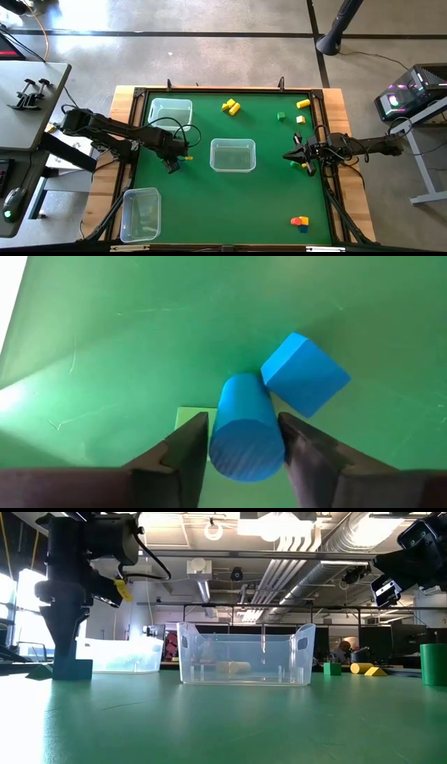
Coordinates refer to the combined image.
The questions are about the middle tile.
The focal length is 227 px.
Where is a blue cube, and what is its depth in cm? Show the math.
Pixel: (306, 373)
Edge pixels: (282, 398), (324, 351)
Span in the image = sqrt((324 - 282)^2 + (398 - 351)^2) = 63 px
Physical span: about 2.7 cm
Distance = focal length * physical span / span in the image = 227 * 2.7 / 63 = 9.7 cm
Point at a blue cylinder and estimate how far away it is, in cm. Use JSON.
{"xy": [244, 427], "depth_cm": 8.0}
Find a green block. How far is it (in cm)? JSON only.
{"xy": [185, 412], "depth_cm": 14.2}
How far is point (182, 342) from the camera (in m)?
0.130
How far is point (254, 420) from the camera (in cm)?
7.9
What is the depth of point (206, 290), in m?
0.120
